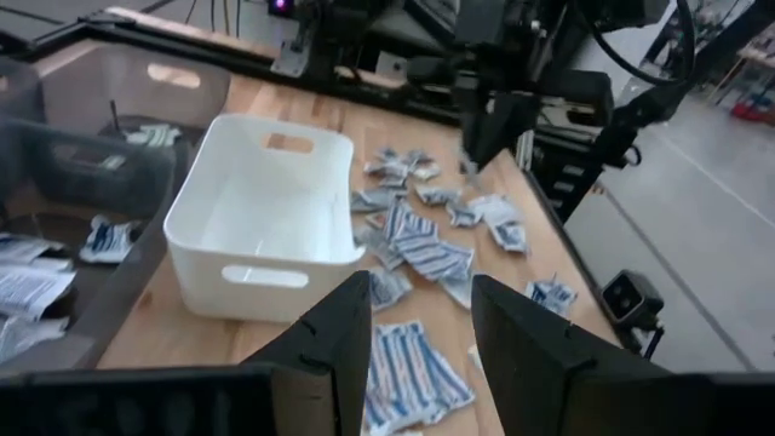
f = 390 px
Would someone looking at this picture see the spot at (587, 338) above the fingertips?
No

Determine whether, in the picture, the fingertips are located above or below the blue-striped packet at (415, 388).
Above

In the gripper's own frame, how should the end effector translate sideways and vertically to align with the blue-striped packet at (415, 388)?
Right: 0.3in and down: 6.6in

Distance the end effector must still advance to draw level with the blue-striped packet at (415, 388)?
About 5.6in

